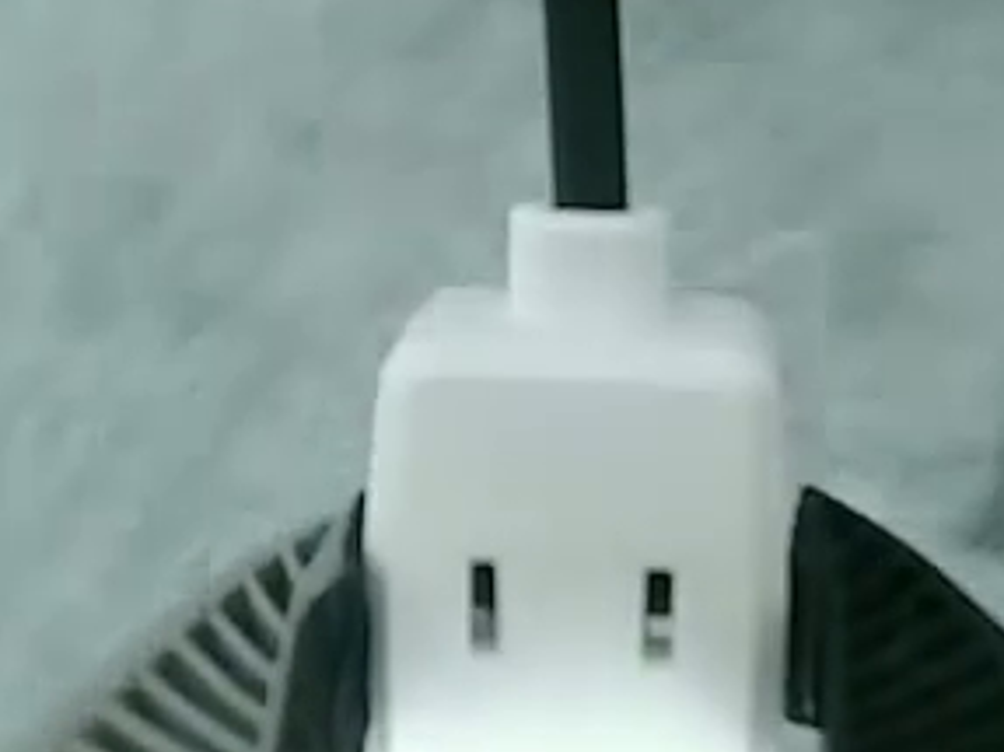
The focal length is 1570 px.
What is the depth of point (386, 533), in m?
0.115
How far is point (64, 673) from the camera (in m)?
0.314
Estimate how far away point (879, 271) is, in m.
0.241
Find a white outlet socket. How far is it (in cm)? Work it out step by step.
Pixel: (564, 669)
Edge pixels: (376, 588), (784, 611)
Size in pixels = √((784 - 376)² + (611 - 588)²) = 409 px
Actual size ≈ 3.0 cm
Distance = focal length × actual size / size in pixels = 1570 × 3.0 / 409 = 11.5 cm
